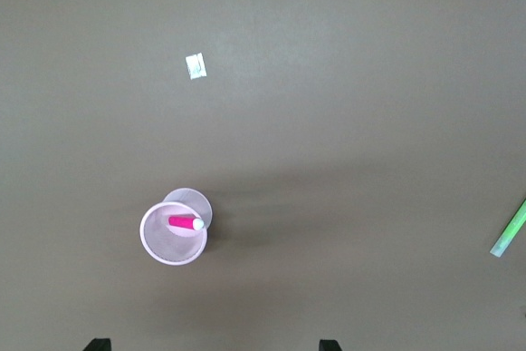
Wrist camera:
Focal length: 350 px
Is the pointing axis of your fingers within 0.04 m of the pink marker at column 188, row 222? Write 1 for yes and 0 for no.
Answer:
0
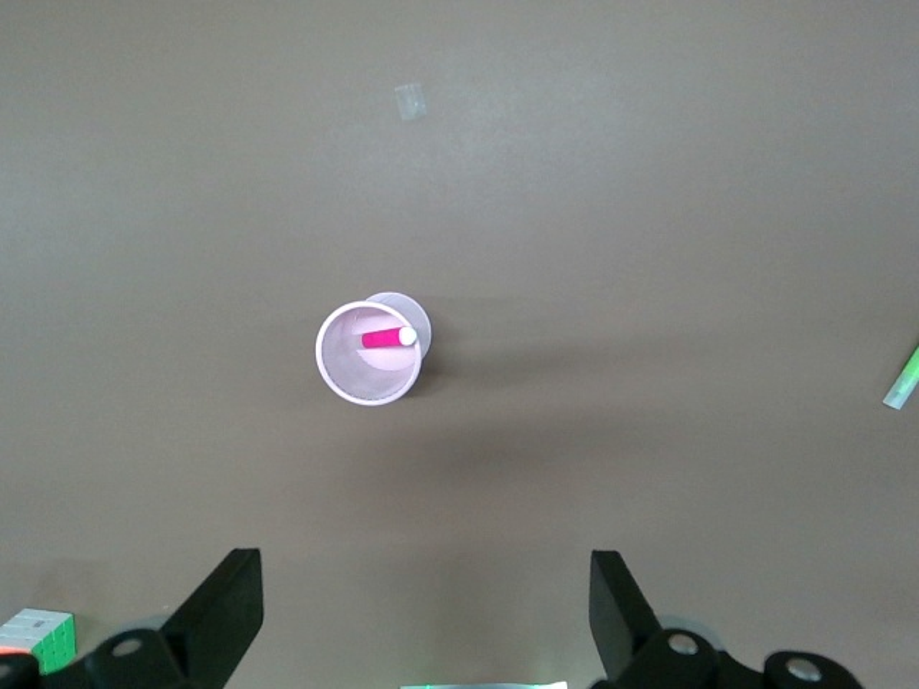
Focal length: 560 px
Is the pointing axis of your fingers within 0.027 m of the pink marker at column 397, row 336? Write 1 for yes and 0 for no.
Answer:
0
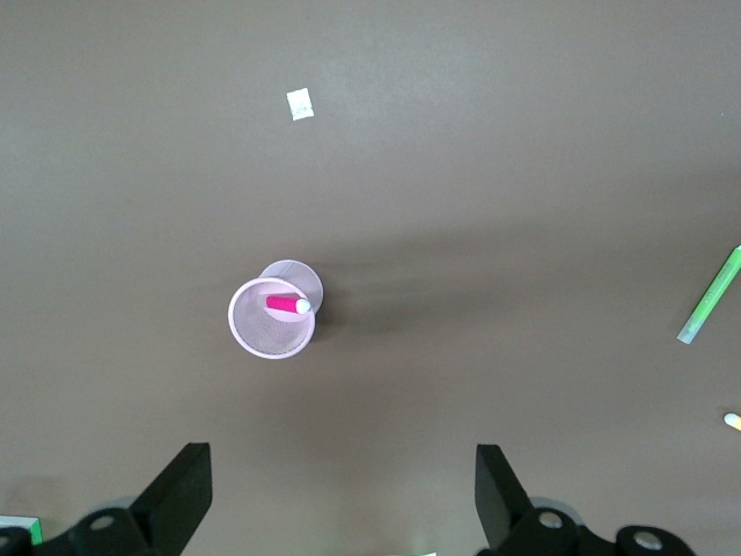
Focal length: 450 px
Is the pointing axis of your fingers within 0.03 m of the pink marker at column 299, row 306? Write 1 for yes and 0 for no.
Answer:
0
